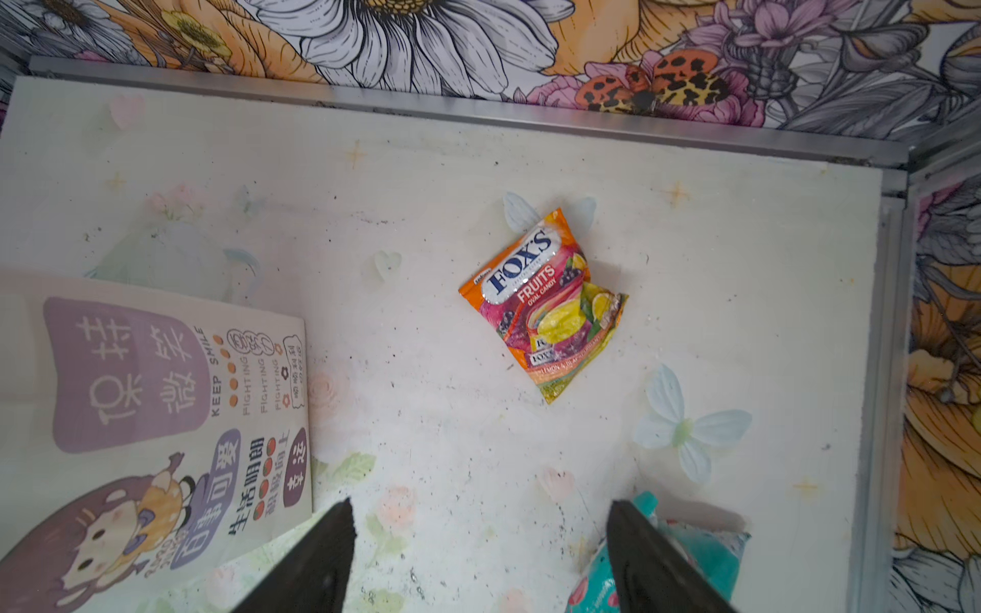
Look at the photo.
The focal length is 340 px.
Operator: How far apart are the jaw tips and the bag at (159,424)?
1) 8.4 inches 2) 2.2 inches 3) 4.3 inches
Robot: 1) 8.4 inches
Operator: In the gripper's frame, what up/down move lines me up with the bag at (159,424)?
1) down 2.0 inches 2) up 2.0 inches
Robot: 1) down 2.0 inches
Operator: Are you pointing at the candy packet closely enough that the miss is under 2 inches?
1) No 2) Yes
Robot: 1) No
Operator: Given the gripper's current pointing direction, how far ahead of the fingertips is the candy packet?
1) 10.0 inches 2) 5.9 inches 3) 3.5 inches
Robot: 1) 10.0 inches
